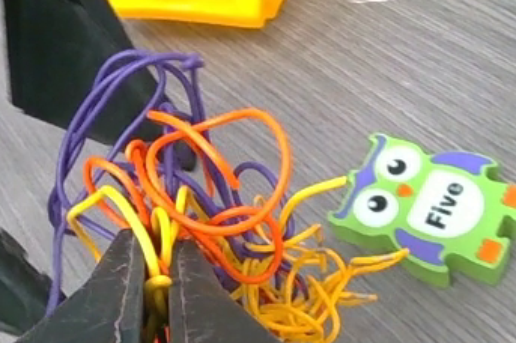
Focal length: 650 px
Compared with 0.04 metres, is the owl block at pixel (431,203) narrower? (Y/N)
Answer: N
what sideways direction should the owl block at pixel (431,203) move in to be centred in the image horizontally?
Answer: left
